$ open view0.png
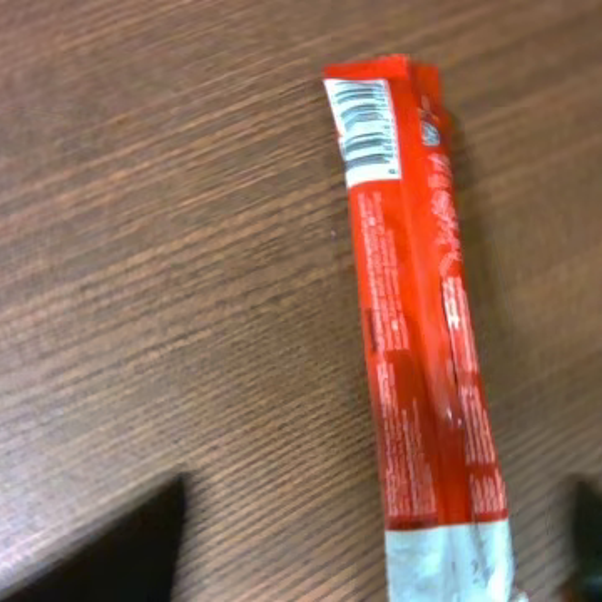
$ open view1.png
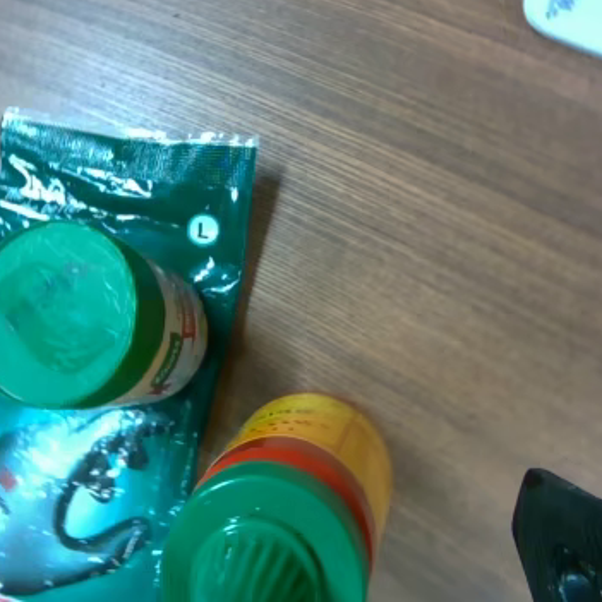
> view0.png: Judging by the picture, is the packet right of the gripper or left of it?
right
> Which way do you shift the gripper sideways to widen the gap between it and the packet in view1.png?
right
